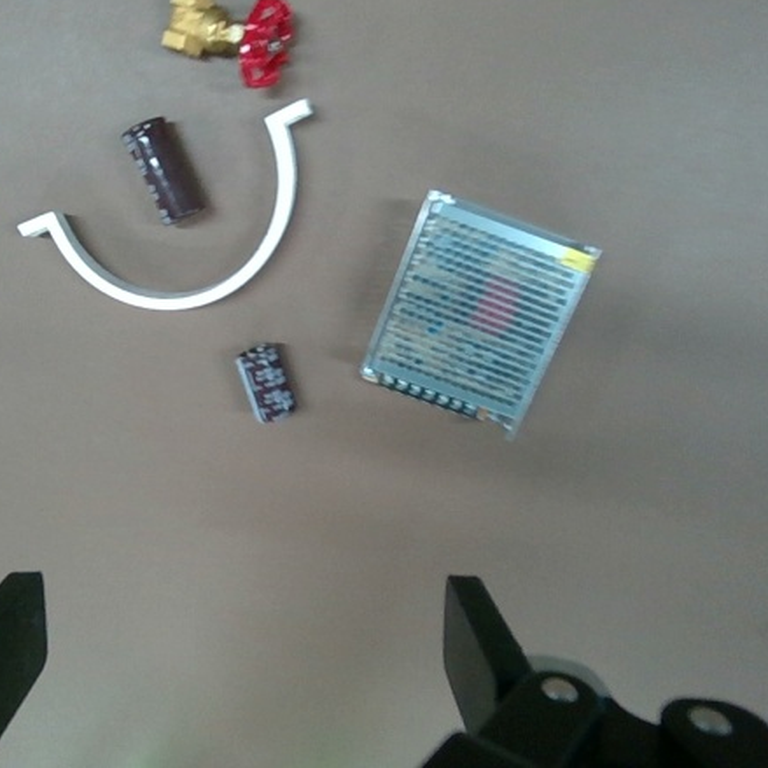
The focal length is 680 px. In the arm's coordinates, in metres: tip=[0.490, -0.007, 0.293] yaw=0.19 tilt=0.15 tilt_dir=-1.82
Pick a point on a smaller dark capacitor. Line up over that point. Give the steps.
Smaller dark capacitor: at (272, 384)
Where the gripper would land: (301, 347)
Error right in the image ≈ -0.018 m
Error up in the image ≈ -0.019 m
Image right, in the arm's axes = (cos(yaw), sin(yaw)) = (cos(0.19), sin(0.19)) = (0.982, 0.189)
Image up, in the arm's axes = (-sin(yaw), cos(yaw)) = (-0.189, 0.982)
Move = error right · image right + error up · image up = -0.018 · (0.982, 0.189) + (-0.019) · (-0.189, 0.982) = (-0.014, -0.022) m
New position = tip + move = (0.490, -0.007) + (-0.014, -0.022) = (0.476, -0.029) m
Distance to move = √((-0.014)² + (-0.022)²) = 0.026 m
Lined up already (within 0.02 m)? 0.026 ≥ 0.02, so no
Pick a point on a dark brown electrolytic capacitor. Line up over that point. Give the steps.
Dark brown electrolytic capacitor: at (163, 170)
Where the gripper would land: (301, 347)
Error right in the image ≈ -0.081 m
Error up in the image ≈ 0.116 m
Image right, in the arm's axes = (cos(yaw), sin(yaw)) = (cos(0.19), sin(0.19)) = (0.982, 0.189)
Image up, in the arm's axes = (-sin(yaw), cos(yaw)) = (-0.189, 0.982)
Move = error right · image right + error up · image up = -0.081 · (0.982, 0.189) + 0.116 · (-0.189, 0.982) = (-0.101, 0.099) m
New position = tip + move = (0.490, -0.007) + (-0.101, 0.099) = (0.389, 0.092) m
Distance to move = √((-0.101)² + 0.099²) = 0.141 m
Lined up already (within 0.02 m)? 0.141 ≥ 0.02, so no
